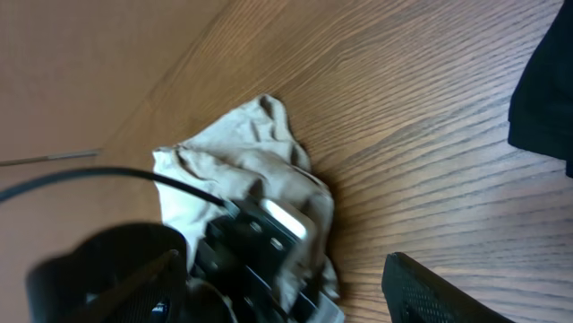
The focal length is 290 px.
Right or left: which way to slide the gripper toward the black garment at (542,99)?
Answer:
Right.
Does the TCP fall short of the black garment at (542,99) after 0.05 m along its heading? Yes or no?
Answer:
Yes.
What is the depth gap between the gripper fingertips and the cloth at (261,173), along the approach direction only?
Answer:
0.20 m.
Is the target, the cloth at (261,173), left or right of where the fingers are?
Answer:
Left.
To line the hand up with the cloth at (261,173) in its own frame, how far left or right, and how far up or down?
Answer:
0.02 m to the left, 0.07 m down.
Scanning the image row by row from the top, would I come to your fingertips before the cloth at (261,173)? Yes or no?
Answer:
No.
